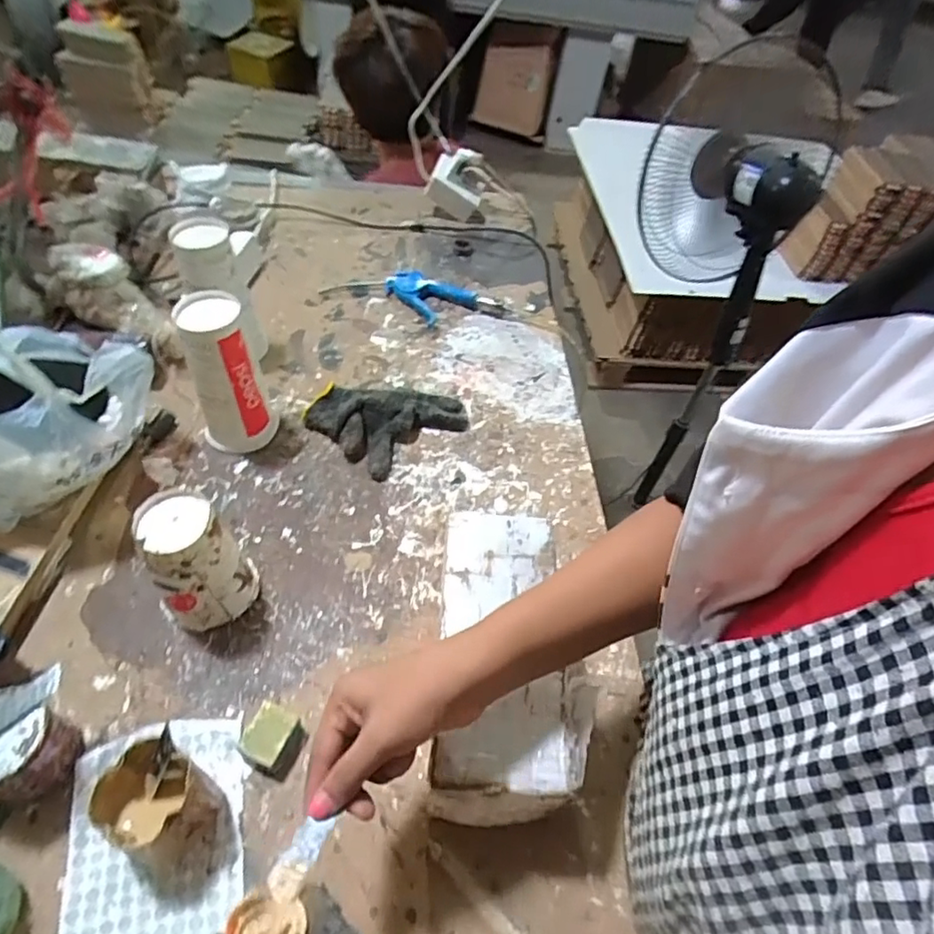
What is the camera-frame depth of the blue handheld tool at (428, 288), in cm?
87.2
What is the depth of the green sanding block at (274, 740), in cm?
48.8
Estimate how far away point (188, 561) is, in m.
0.496
